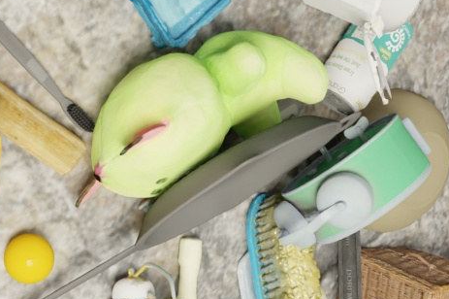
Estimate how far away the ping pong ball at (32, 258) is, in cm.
70.7
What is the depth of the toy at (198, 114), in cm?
71.1
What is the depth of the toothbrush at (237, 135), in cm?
79.6
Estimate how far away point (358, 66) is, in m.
0.81
